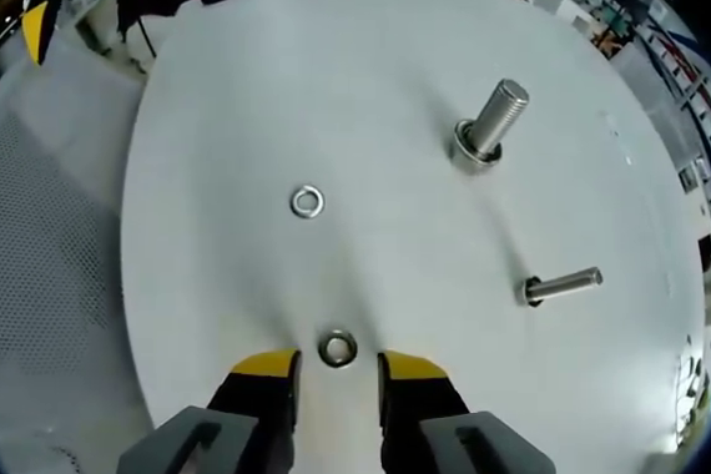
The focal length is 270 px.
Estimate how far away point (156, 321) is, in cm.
12.4
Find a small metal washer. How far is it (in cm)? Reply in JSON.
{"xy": [308, 190], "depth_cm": 14.5}
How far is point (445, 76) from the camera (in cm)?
17.8
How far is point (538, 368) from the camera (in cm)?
10.9
